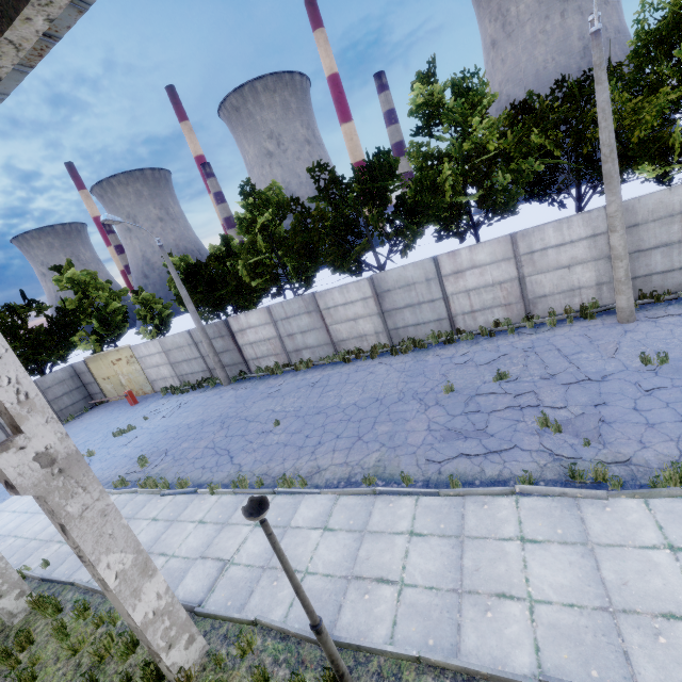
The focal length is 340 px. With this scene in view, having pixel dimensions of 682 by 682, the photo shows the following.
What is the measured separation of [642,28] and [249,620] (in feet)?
73.7

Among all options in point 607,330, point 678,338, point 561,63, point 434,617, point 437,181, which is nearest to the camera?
point 434,617

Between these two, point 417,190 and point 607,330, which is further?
point 417,190

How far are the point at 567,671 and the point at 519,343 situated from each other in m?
10.2

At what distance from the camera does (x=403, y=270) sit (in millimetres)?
15242

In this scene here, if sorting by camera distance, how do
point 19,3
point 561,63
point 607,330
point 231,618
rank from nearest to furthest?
point 19,3 → point 231,618 → point 607,330 → point 561,63

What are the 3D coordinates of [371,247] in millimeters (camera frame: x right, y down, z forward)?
(1618, -4969, 18172)

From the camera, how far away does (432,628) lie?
5176mm

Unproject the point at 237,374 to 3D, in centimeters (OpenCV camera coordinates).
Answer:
(-647, 209, 2122)

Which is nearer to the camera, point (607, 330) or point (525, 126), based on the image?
point (607, 330)

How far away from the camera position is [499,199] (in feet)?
54.0

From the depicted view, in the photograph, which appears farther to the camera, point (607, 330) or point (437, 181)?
point (437, 181)

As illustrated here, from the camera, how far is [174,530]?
9.45 m

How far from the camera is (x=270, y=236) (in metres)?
21.7

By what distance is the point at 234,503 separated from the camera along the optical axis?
963 cm

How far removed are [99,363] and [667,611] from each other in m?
31.0

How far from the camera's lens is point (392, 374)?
14008 mm

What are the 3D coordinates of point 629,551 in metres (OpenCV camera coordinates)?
(4.42, 3.23, 5.23)

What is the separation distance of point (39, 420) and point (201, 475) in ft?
26.2

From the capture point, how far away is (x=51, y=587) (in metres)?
8.95

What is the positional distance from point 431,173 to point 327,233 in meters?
5.85

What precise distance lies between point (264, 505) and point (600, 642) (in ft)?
15.4

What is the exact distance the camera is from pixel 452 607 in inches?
210
